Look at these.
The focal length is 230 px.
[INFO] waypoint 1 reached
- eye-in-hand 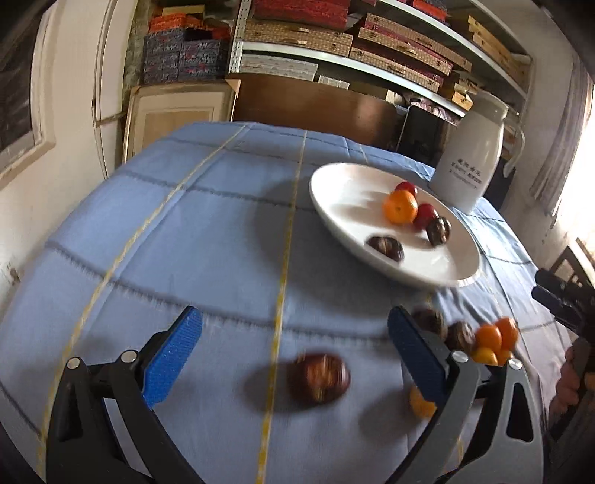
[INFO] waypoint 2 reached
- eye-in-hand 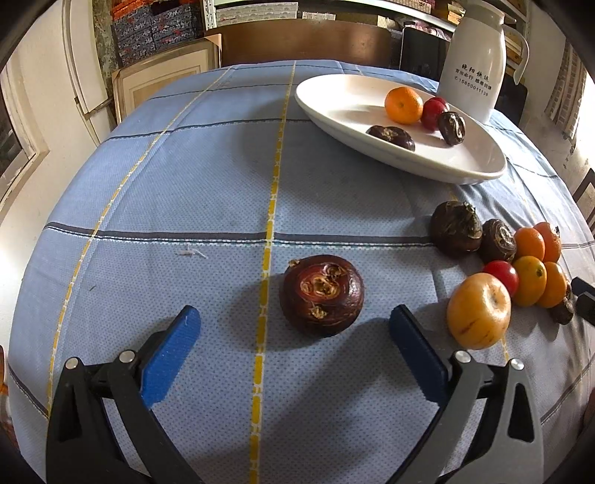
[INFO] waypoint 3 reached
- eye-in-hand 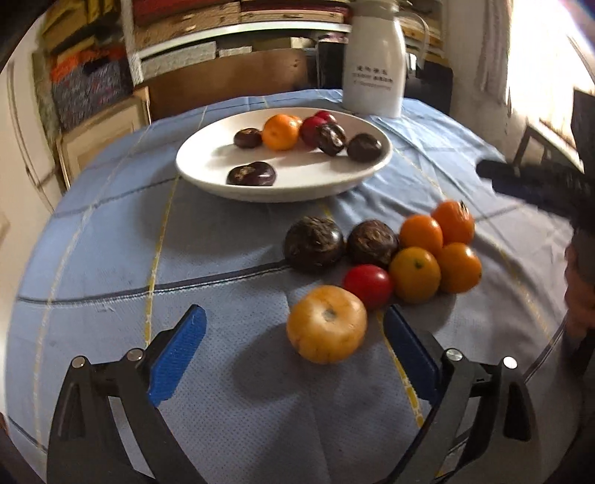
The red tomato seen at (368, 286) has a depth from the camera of 12.7 centimeters.
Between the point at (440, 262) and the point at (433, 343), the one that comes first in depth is the point at (433, 343).
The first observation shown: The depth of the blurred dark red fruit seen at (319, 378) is 12.2 centimeters.
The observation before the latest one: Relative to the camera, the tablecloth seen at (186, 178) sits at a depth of 17.7 centimeters.
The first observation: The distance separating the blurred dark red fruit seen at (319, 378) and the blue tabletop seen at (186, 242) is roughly 17.1 centimeters.
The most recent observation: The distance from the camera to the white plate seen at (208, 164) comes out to 25.7 centimeters.
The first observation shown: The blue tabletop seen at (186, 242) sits 20.8 centimeters from the camera.
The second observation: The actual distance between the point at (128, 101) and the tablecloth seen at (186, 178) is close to 123.9 centimeters.
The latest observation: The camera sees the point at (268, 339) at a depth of 13.0 centimeters.
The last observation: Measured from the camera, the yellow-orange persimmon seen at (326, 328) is 10.4 centimeters away.
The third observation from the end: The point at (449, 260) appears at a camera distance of 26.0 centimeters.
